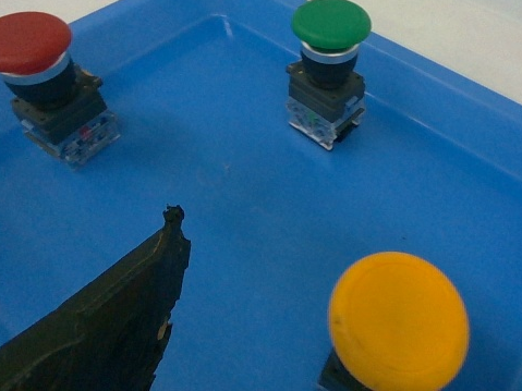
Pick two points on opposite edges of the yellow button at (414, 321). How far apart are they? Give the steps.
True size ≈ 3.8 cm
Edges: (329, 321), (468, 321)
Size in the image = 468 - 329 = 139 px
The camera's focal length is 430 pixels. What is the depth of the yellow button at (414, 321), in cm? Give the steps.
Depth = focal length · true size / size in the image = 430 · 3.8 / 139 = 11.8 cm
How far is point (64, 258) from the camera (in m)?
0.20
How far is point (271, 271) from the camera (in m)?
0.20
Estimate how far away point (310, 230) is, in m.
0.22
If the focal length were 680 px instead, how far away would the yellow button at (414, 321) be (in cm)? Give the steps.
Depth = focal length · true size / size in the image = 680 · 3.8 / 139 = 18.6 cm
